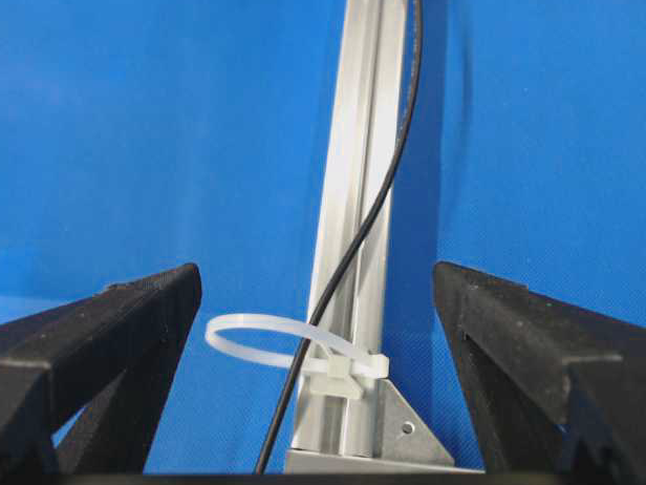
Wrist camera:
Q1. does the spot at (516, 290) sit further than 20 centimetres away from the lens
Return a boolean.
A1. False

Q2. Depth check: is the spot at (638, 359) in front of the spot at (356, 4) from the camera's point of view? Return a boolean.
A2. True

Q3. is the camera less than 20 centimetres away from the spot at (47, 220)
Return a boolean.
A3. False

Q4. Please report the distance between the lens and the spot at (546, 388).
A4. 9.1 centimetres

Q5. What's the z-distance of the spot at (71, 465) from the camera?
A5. 10.2 centimetres

